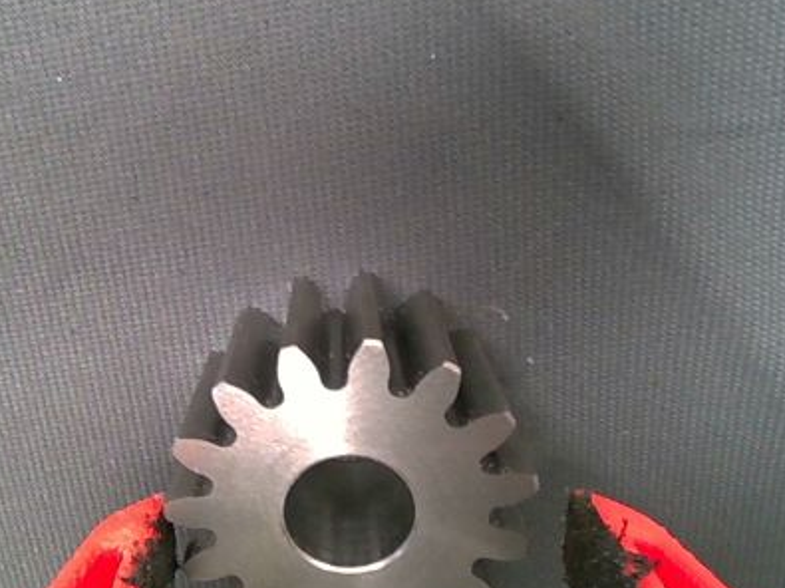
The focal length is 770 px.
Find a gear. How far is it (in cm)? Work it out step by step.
Location: (348, 483)
Edge pixels: (191, 403), (523, 536)
Size in the image = sqrt((523 - 191)^2 + (536 - 403)^2) = 358 px
Actual size: about 4.1 cm
Distance from the camera = focal length * actual size / size in the image = 770 * 4.1 / 358 = 8.8 cm
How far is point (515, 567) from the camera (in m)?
0.12
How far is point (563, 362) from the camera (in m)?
0.10
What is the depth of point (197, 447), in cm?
8.5
